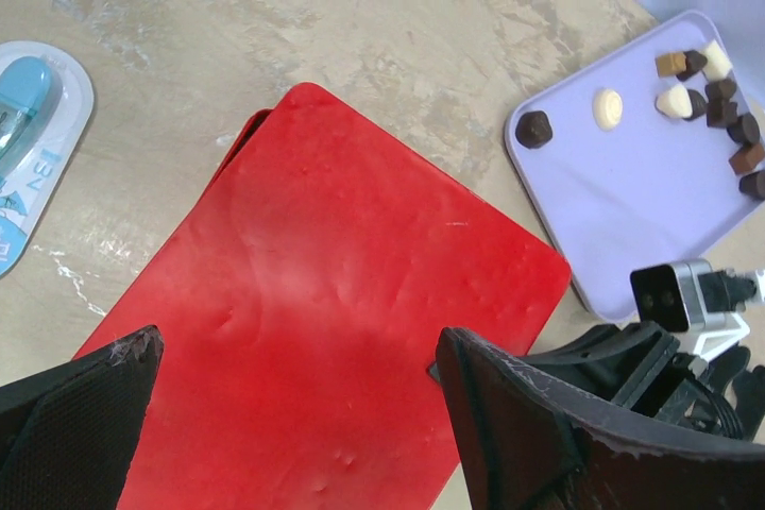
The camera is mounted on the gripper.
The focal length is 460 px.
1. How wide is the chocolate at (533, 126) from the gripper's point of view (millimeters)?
30
